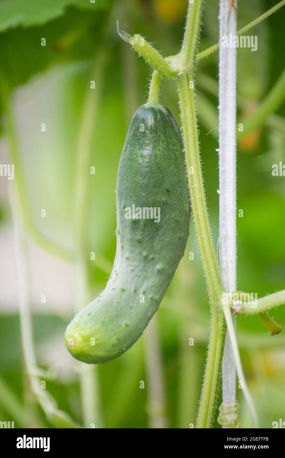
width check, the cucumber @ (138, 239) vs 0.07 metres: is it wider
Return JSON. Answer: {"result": false}
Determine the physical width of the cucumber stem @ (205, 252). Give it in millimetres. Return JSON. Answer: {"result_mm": 6}
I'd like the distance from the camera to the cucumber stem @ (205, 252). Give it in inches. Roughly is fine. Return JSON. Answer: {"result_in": 13}
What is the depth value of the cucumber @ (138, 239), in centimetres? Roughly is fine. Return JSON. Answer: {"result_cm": 34}
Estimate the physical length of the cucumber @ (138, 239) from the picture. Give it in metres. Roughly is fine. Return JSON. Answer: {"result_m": 0.12}
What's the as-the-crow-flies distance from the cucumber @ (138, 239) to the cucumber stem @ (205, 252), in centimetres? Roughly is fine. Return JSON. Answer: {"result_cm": 3}
